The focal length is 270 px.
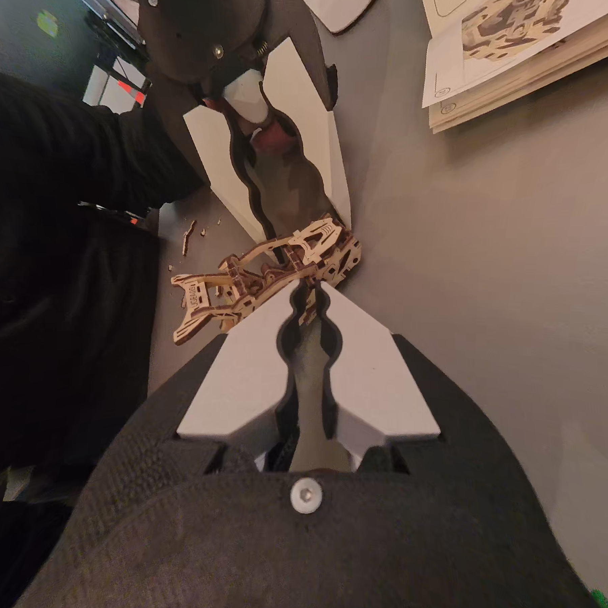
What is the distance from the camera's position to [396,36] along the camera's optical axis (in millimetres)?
194

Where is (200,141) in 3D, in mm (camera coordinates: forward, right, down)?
(167, -63, -98)

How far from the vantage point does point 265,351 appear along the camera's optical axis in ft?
0.286

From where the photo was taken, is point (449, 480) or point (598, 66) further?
point (598, 66)

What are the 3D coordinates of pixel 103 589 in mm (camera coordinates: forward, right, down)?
(39, -29, 41)

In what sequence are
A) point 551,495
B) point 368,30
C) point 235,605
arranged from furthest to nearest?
1. point 368,30
2. point 551,495
3. point 235,605

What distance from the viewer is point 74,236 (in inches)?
12.47

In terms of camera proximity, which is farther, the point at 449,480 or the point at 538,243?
the point at 538,243

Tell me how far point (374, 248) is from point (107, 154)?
0.377 metres

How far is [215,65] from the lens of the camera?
151mm

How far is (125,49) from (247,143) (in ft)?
7.445

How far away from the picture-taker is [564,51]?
0.335ft

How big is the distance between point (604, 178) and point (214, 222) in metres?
0.325

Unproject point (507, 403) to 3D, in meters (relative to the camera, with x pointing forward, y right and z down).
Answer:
(0.099, 0.076, 0.037)

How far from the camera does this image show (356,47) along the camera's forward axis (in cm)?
22.4

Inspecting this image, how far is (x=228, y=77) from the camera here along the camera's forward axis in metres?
0.163

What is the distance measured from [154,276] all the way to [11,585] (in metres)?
0.337

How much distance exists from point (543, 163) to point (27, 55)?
438.4cm

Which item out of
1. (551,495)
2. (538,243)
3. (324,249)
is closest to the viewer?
(551,495)

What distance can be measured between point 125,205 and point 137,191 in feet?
0.102

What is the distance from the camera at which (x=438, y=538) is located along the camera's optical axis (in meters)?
0.043

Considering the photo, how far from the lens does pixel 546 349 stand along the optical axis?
0.096 m
